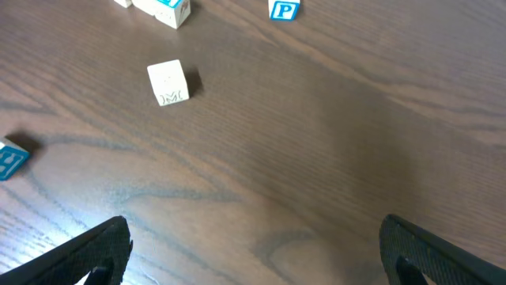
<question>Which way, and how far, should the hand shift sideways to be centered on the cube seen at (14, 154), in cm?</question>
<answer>left: 19.9</answer>
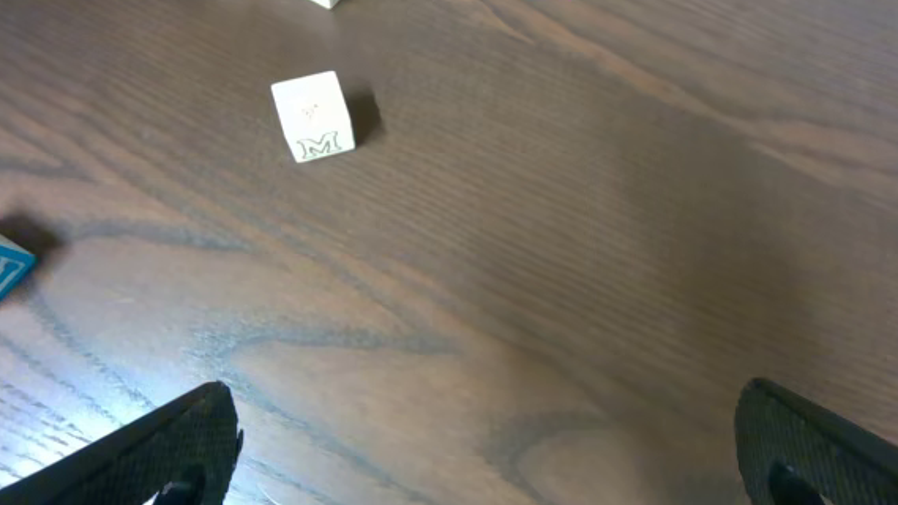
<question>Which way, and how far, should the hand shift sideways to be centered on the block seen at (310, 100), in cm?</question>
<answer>left: 8.0</answer>
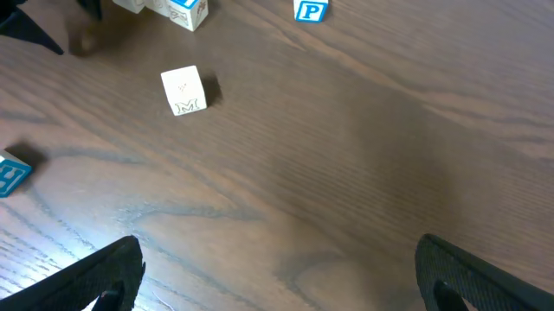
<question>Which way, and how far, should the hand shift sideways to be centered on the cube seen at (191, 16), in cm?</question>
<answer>left: 8.2</answer>
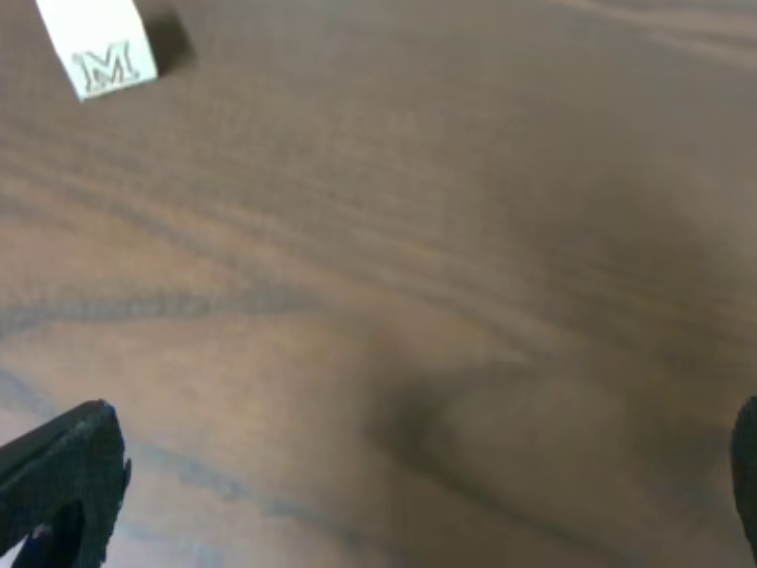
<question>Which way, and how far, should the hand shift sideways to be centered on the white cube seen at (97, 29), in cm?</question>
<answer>left: 11.6</answer>
